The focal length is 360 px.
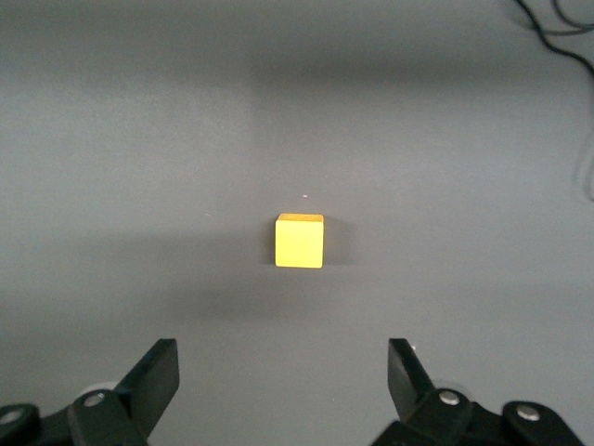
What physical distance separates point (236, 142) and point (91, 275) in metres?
0.249

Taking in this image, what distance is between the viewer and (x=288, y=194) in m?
0.419

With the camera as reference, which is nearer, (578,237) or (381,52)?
(381,52)

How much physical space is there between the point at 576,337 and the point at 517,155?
9.42 inches

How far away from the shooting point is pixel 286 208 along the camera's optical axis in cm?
42.3

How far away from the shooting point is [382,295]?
437 mm

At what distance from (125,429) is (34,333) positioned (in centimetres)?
49.6

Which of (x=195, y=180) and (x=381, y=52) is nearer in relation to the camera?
(x=381, y=52)

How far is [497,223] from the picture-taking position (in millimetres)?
416

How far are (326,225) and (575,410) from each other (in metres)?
0.399

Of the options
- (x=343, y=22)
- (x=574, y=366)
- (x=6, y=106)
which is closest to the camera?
(x=343, y=22)

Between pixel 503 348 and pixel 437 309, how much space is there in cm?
9.9

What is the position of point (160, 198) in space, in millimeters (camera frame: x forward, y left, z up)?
(426, 166, 31)

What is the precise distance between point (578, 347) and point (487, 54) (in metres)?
0.368

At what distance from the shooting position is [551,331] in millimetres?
437

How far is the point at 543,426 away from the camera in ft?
0.295

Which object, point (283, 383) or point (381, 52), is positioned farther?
point (283, 383)

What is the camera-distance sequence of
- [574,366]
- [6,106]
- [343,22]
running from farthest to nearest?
[574,366] > [6,106] > [343,22]

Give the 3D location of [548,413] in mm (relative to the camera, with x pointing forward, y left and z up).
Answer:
(96, -67, -51)

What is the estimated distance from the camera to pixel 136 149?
417 mm

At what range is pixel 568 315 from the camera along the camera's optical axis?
0.432 meters

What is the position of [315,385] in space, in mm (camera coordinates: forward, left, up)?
(463, -20, -208)

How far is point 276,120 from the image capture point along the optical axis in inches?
15.91
